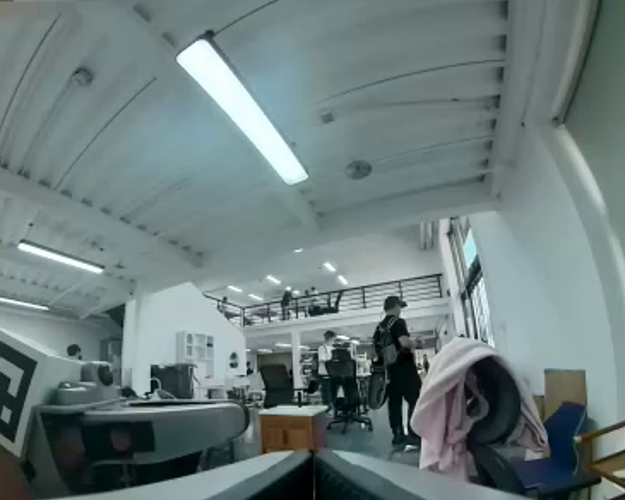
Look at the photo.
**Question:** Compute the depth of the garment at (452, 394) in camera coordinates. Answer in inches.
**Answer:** 16.6

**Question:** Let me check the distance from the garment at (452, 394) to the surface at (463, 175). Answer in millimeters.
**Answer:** 2661

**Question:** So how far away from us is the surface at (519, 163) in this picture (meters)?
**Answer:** 1.838

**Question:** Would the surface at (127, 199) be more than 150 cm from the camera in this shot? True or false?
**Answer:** true

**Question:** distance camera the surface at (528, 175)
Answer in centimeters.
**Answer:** 173.3

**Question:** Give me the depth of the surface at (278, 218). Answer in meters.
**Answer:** 3.153

